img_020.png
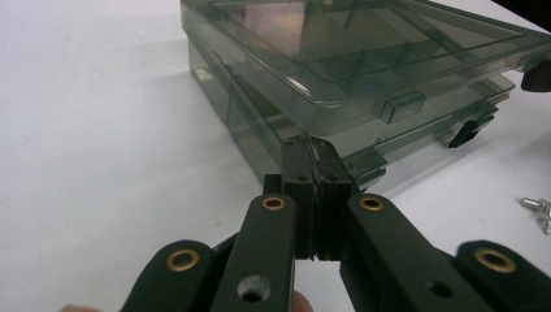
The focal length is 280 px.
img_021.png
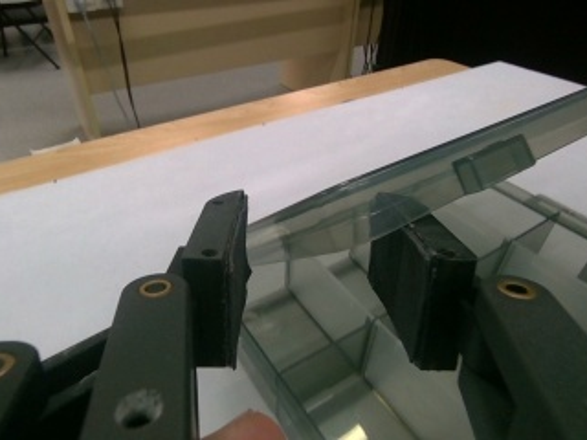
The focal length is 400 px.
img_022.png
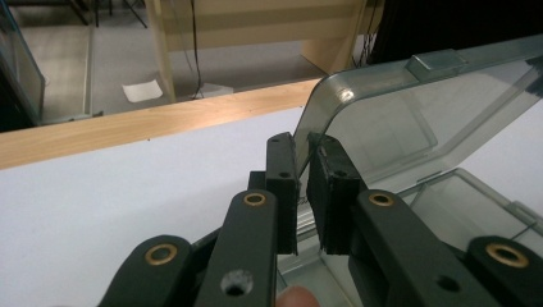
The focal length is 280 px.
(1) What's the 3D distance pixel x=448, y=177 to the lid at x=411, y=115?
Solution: 12.1 centimetres or so.
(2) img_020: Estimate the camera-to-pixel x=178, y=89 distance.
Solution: It's 18.7 centimetres away.
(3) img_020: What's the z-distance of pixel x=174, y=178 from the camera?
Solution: Approximately 14.6 centimetres.
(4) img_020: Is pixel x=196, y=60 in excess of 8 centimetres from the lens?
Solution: yes
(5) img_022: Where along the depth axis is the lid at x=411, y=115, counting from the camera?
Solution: Approximately 16.0 centimetres.
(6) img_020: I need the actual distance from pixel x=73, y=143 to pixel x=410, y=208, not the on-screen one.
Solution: It's about 19.0 centimetres.
